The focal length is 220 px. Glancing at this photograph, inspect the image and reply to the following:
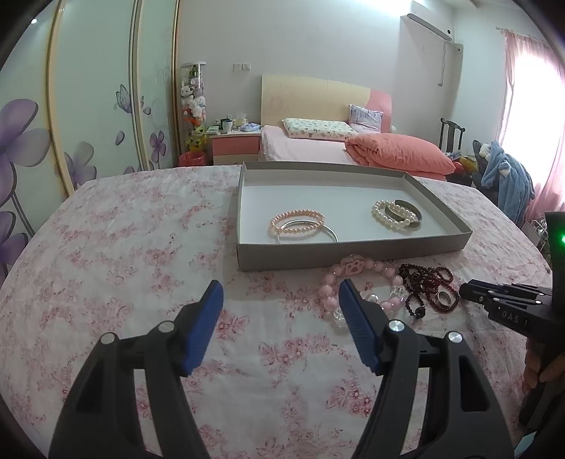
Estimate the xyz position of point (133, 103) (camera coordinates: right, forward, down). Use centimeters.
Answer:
(-97.9, 99.5, -83.9)

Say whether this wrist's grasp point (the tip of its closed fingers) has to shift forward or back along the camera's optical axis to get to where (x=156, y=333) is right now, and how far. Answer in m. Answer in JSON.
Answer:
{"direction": "back", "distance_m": 0.066}

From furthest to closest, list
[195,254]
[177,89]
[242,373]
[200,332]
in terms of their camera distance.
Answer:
[177,89], [195,254], [242,373], [200,332]

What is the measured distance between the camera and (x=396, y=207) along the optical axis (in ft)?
1.029

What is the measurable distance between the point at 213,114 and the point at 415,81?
2.462 metres

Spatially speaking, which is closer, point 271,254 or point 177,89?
point 271,254

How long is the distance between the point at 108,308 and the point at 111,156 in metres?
1.189

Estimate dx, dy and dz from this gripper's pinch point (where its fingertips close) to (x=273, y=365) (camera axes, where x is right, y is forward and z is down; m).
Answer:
(-0.006, 0.004, 0.063)

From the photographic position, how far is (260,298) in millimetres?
183

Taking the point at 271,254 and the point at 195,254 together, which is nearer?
the point at 271,254

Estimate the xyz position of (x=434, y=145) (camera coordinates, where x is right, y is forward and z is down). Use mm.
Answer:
(1125, 1213, -620)

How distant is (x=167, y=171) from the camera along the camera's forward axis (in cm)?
39.6

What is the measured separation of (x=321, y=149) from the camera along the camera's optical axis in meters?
1.530

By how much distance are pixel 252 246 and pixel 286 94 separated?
2.141 meters

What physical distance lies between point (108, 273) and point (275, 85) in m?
2.165

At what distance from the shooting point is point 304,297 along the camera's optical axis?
186mm

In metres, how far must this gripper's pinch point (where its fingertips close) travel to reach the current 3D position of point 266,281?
0.070

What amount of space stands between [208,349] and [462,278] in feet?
0.973

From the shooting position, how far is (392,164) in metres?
1.126

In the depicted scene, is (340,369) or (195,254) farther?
(195,254)

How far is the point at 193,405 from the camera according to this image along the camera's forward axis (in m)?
0.102

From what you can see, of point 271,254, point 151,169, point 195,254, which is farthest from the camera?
point 151,169

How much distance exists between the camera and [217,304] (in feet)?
0.334

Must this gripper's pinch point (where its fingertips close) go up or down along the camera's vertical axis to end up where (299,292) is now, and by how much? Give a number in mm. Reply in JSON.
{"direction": "down", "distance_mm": 21}

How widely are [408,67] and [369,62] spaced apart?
1.876 ft

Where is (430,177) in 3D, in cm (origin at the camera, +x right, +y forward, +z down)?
(100.4, 118.2, -36.0)

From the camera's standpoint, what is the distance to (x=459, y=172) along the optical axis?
1701 millimetres
